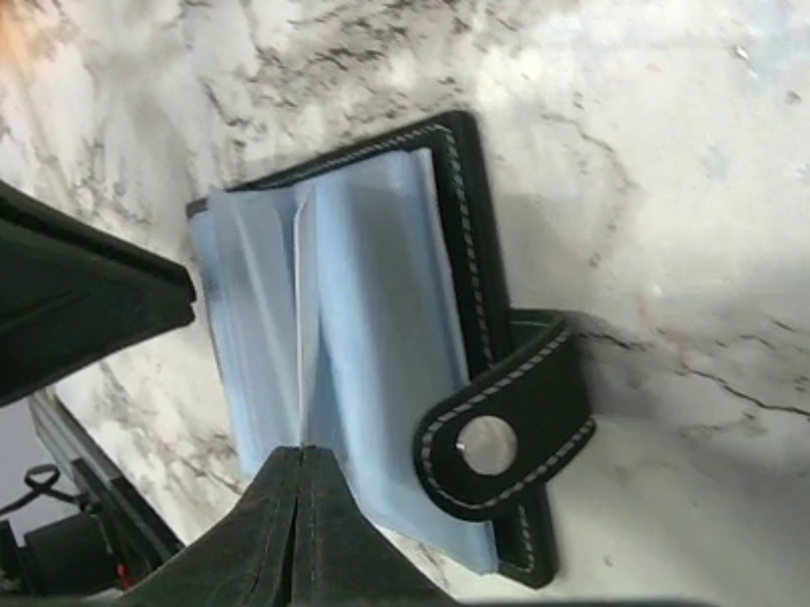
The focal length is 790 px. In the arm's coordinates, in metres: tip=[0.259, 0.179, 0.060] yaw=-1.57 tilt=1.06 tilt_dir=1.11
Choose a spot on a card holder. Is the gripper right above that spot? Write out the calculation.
Card holder: at (521, 388)
Spot straight below the gripper: (468, 403)
Offset right in the picture ≈ 0.022 m
Offset up in the picture ≈ 0.016 m
Picture right, in the arm's axes = (cos(yaw), sin(yaw)) = (cos(-1.57), sin(-1.57)) = (0.001, -1.000)
Picture up, in the arm's axes = (-sin(yaw), cos(yaw)) = (1.000, 0.001)
Move = offset right × picture right + offset up × picture up = 0.022 × (0.001, -1.000) + 0.016 × (1.000, 0.001) = (0.016, -0.022) m
New position = tip + move = (0.259, 0.179) + (0.016, -0.022) = (0.275, 0.157) m
Distance to move = √(0.016² + (-0.022)²) = 0.027 m
Lined up (within 0.02 m)? 0.027 ≥ 0.02, so no
